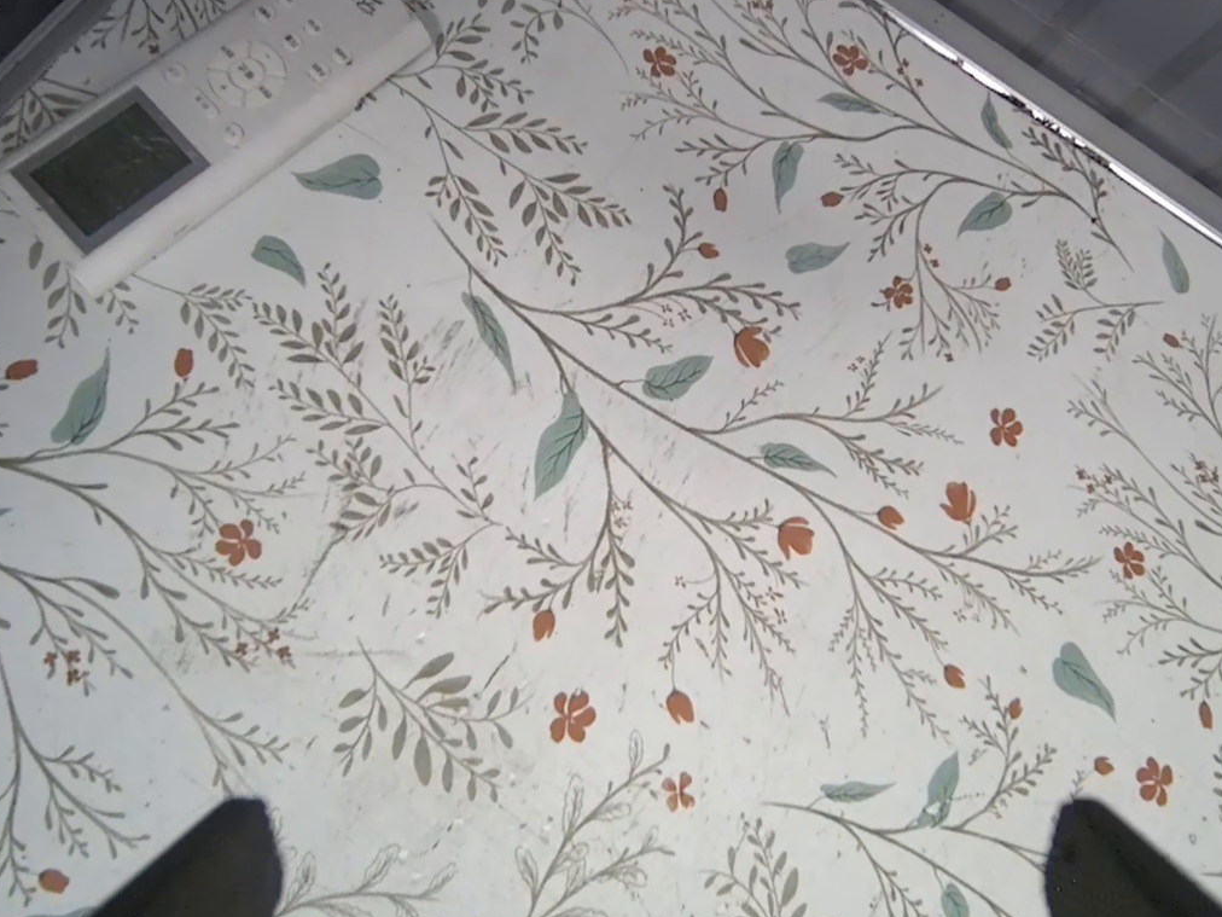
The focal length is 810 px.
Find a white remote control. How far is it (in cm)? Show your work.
Pixel: (170, 145)
Edges: (174, 51), (262, 175)
Size in the image = sqrt((262 - 174)^2 + (175 - 51)^2) = 152 px
Physical size: about 5.3 cm
Distance = focal length * physical size / size in the image = 810 * 5.3 / 152 = 28.2 cm
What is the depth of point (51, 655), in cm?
25.9
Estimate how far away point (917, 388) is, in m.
0.347
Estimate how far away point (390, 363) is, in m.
0.304
